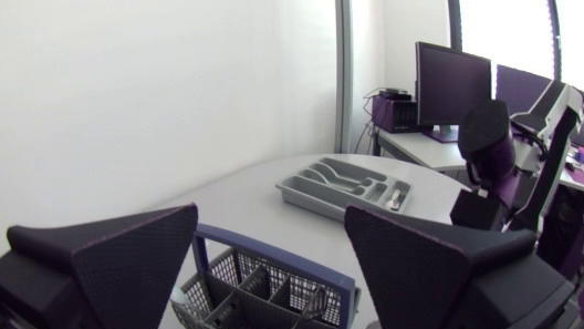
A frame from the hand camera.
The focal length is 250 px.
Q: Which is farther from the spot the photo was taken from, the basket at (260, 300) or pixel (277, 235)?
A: Pixel (277, 235), it's more distant.
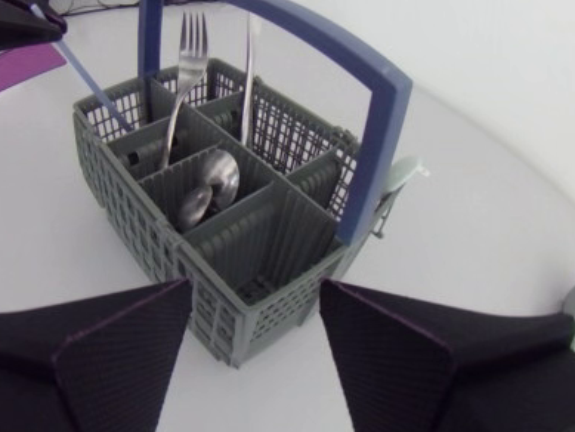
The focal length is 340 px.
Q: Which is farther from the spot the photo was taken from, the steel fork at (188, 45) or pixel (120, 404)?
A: The steel fork at (188, 45), it's more distant.
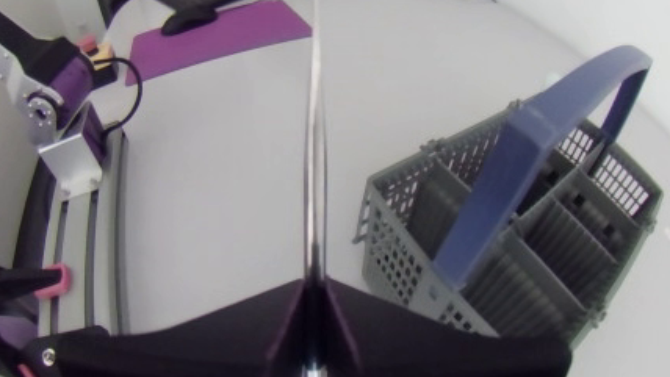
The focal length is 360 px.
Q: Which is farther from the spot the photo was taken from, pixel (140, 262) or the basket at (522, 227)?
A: Pixel (140, 262), it's more distant.
